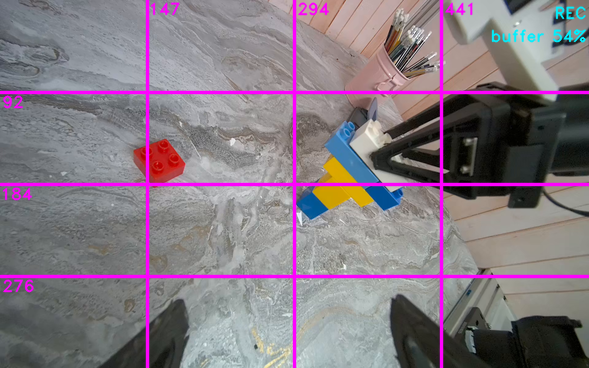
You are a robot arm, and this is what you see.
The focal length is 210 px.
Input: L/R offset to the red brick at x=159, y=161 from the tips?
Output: That's 119 mm to the left.
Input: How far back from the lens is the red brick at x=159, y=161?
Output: Looks like 189 mm.
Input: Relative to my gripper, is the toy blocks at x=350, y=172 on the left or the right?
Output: My answer: right.
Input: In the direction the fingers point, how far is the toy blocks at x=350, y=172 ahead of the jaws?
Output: Approximately 131 mm.
